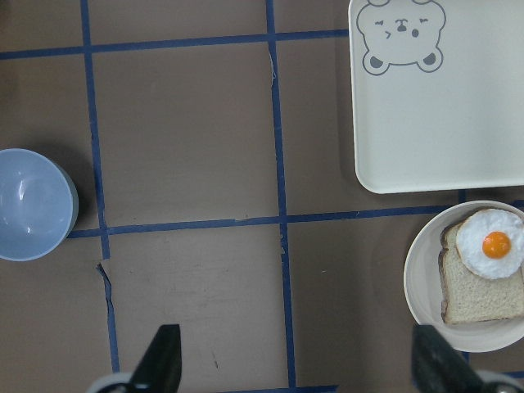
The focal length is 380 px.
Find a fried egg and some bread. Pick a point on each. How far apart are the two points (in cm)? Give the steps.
Fried egg: at (490, 237), depth ≈ 47.8 cm
Bread: at (473, 298), depth ≈ 49.3 cm
Offset in the image plane ≈ 8.1 cm
Depth offset = 49.3 - 47.8 = 1.5 cm
Straight-line distance = √(offset in the image plane² + depth offset²) = √(8.1² + 1.5²) = 8.2 cm
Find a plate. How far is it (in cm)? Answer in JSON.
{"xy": [488, 336], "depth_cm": 50.0}
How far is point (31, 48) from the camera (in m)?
0.49
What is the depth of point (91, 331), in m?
0.51
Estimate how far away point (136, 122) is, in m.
0.50
